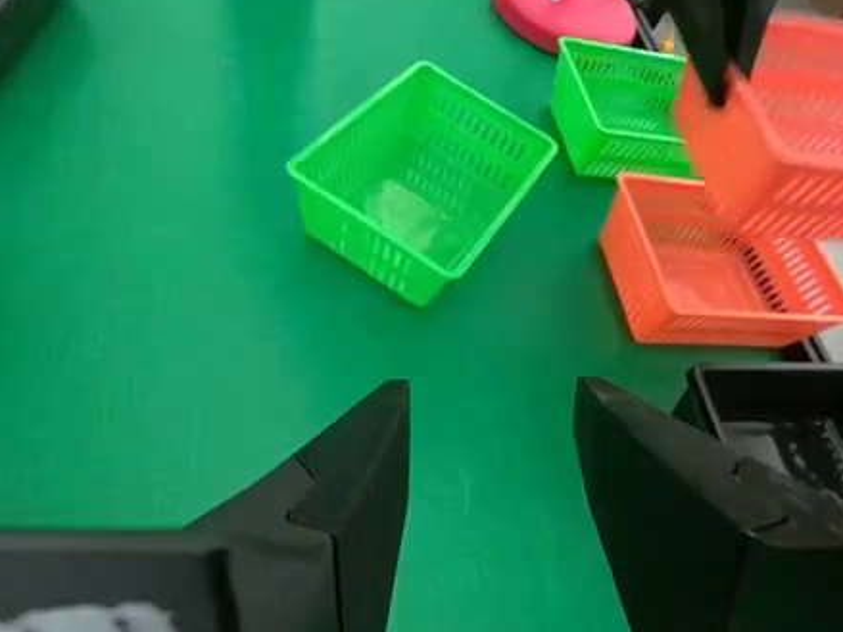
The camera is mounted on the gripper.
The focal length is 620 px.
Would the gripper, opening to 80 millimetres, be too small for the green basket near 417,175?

yes

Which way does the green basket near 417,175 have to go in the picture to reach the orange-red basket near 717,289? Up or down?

down

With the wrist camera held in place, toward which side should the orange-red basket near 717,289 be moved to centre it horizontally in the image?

left

